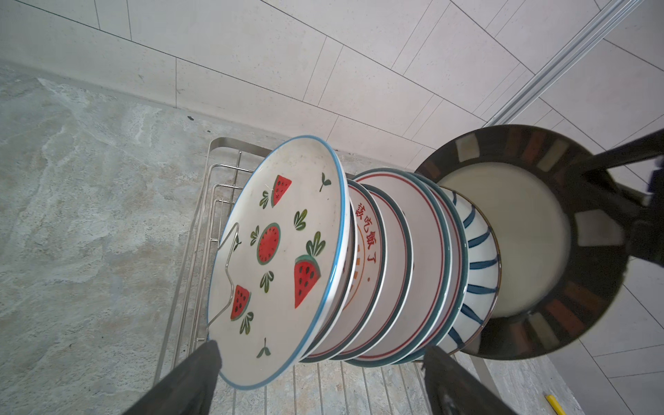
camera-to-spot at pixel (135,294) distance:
9.3 in
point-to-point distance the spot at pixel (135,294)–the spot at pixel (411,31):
22.9 in
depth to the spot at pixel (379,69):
19.2 in
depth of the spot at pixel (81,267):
9.0 in
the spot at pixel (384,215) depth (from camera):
8.5 in
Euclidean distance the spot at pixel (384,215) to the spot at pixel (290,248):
3.6 in
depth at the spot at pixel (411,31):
17.4 in
